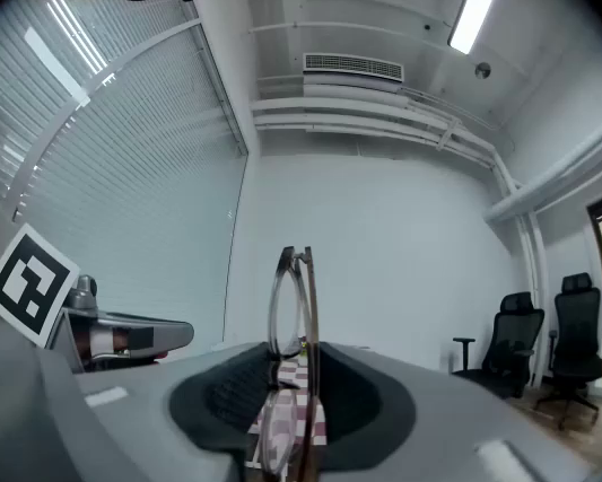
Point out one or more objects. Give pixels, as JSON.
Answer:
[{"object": "thin dark-framed glasses", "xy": [296, 308]}]

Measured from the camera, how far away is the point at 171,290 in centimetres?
58.4

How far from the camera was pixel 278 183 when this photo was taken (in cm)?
163.9

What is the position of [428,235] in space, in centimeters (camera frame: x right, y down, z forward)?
(122.3, -7.9, 143.1)

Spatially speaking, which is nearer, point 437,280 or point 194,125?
point 194,125

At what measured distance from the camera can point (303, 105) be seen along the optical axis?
1.32m

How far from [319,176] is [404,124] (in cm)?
111.4

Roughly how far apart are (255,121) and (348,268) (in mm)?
1590

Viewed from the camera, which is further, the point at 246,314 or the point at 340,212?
the point at 340,212

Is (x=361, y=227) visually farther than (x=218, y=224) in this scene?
Yes

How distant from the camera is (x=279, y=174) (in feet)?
5.50

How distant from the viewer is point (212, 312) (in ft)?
2.85

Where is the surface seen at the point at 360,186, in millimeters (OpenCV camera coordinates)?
(582, -536, 1605)

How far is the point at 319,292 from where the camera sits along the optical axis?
1299 mm

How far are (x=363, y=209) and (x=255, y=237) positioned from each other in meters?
1.00

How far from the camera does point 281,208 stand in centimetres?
154.9

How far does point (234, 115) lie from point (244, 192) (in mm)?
592

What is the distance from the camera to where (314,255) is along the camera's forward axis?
4.585 ft
